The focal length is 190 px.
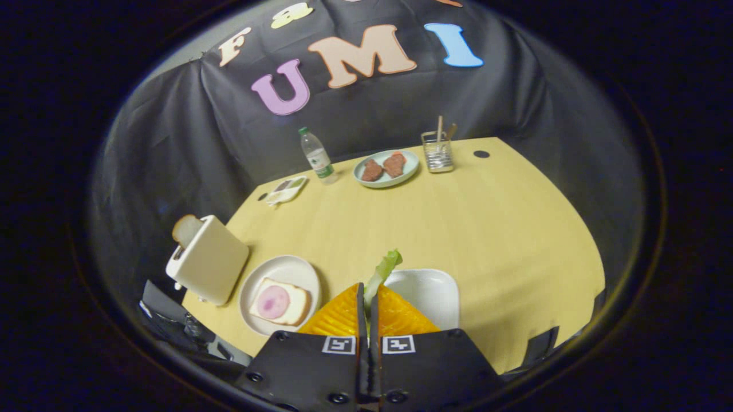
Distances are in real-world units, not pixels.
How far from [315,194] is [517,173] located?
2.212ft

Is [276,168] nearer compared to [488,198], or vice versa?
[488,198]

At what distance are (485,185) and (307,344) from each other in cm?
53.1

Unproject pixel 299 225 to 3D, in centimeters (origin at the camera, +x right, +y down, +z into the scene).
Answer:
(-20.3, 3.9, 50.2)

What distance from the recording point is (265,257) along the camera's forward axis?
43.0cm

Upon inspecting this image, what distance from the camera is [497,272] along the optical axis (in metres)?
0.249

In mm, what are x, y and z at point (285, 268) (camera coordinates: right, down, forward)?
(-192, 140, 370)

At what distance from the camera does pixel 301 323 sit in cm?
25.3

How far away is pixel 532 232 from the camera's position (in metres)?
0.280

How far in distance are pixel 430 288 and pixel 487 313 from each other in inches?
4.26

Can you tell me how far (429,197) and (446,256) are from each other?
0.202 m

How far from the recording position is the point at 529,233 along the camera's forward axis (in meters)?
0.282

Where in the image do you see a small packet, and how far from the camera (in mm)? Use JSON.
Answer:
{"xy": [286, 190], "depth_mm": 679}

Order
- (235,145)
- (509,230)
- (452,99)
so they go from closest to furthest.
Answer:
(509,230) < (452,99) < (235,145)

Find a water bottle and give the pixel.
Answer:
(316, 155)

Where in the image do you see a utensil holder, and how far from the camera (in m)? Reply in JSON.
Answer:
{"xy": [438, 151], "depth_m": 0.512}

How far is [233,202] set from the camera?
905 millimetres

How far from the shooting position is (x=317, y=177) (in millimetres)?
736

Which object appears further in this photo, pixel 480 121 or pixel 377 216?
pixel 480 121

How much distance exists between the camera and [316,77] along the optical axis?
59.6 centimetres
